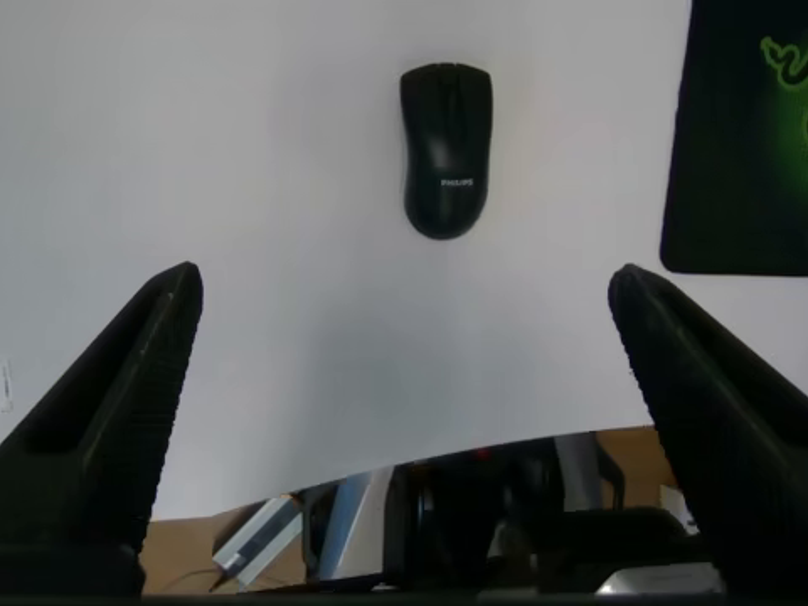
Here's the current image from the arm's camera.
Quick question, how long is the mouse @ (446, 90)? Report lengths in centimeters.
10.8 cm
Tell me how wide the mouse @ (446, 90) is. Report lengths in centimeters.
5.0 cm
